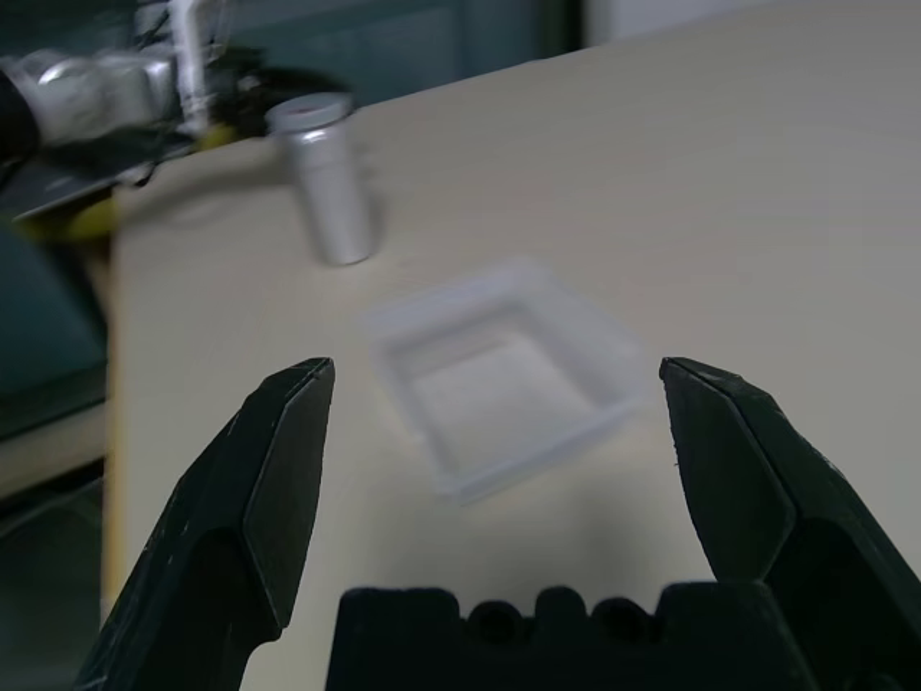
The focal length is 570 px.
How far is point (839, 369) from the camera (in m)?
0.256
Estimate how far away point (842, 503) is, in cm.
7.6
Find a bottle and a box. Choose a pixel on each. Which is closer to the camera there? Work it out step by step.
Bottle: pixel (328, 179), depth ≈ 39.1 cm
Box: pixel (497, 375), depth ≈ 29.3 cm
Compare the depths: 29.3 < 39.1
Closer to the camera: box
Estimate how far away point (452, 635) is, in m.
0.059
